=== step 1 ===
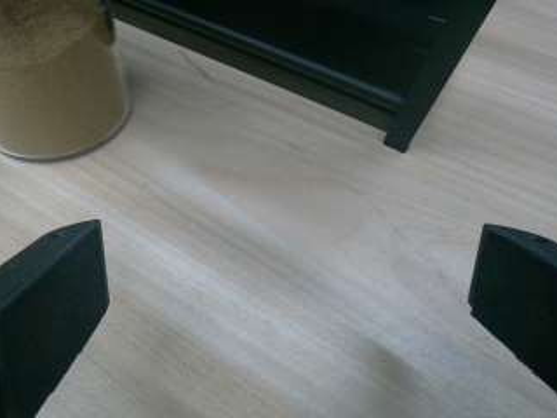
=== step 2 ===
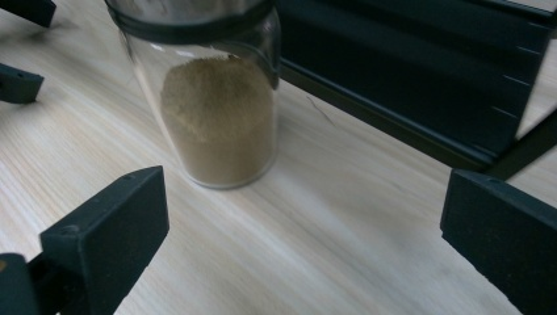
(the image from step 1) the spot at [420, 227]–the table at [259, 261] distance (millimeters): 82
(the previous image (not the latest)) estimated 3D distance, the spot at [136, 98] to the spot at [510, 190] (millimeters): 217
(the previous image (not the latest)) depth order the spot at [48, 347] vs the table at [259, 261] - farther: table at [259, 261]
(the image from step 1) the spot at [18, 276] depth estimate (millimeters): 59
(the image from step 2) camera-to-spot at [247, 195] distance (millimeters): 174
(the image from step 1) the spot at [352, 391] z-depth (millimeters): 142
